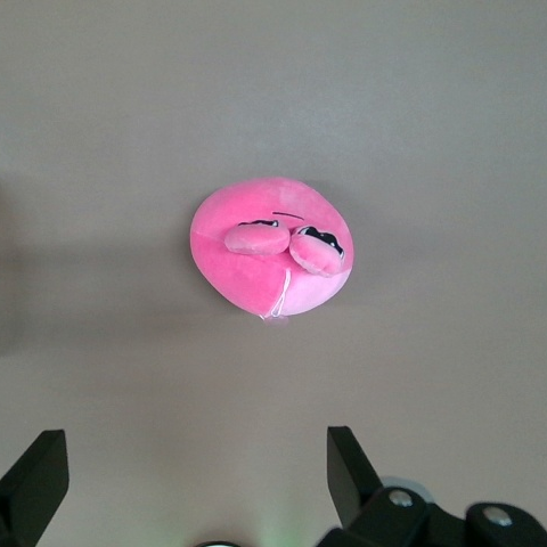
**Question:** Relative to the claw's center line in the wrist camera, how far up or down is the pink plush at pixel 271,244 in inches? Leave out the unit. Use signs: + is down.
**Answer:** -2.3

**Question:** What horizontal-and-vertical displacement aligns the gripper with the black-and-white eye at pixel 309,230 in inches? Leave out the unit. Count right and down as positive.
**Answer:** 3.7, -2.8

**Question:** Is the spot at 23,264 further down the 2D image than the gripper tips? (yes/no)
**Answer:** No.

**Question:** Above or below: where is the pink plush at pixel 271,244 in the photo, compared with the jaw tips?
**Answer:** Above.

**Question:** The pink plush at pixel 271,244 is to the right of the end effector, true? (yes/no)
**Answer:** Yes.

